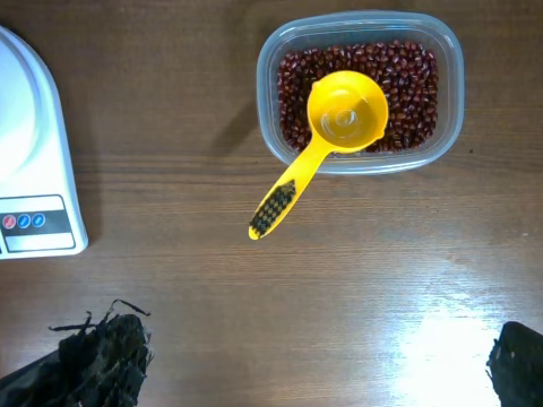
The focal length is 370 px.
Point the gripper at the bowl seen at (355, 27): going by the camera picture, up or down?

up

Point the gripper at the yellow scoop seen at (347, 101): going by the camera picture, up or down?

up

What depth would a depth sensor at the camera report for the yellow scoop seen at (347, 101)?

29.3 cm

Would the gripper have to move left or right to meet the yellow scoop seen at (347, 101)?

right

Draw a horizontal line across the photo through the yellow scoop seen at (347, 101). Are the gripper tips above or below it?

below

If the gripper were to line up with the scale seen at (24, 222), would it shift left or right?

left

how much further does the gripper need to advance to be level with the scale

23.7 cm

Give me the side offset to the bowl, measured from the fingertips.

2.3 cm right

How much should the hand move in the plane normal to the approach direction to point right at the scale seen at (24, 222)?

29.0 cm left, then 9.1 cm down

